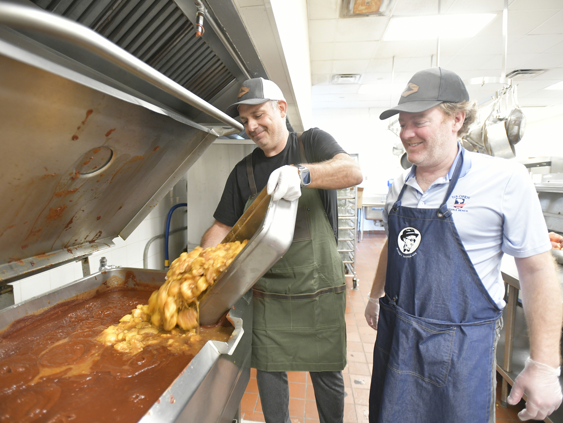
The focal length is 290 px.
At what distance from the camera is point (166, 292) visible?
120 centimetres

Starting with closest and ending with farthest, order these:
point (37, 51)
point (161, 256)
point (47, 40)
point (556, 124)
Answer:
1. point (37, 51)
2. point (47, 40)
3. point (161, 256)
4. point (556, 124)

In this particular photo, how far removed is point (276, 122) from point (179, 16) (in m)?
0.73

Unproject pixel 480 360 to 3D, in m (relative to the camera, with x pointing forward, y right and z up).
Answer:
(1.22, 0.84, -0.63)

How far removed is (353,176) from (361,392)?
1919 millimetres

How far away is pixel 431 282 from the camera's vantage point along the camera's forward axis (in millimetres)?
1286

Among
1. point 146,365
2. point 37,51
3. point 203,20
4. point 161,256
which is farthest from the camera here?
point 161,256

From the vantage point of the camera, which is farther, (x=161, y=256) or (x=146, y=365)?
(x=161, y=256)

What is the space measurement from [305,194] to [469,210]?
0.81 meters

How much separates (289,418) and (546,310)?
1475mm

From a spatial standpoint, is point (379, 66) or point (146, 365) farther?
point (379, 66)

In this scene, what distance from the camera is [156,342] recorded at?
1.08m

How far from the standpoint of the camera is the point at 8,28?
0.63 metres

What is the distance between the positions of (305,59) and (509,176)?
124 inches

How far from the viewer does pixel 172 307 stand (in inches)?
45.5

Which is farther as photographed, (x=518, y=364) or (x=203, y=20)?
(x=518, y=364)

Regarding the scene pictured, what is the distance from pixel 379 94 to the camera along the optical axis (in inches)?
299

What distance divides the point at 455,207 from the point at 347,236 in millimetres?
3594

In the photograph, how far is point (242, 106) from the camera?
1.69 meters

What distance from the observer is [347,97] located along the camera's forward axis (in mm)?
7978

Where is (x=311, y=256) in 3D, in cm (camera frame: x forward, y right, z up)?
(159, 17, -25)

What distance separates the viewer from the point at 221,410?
981 mm

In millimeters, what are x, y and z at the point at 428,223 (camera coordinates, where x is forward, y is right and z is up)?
(1337, 680, -53)
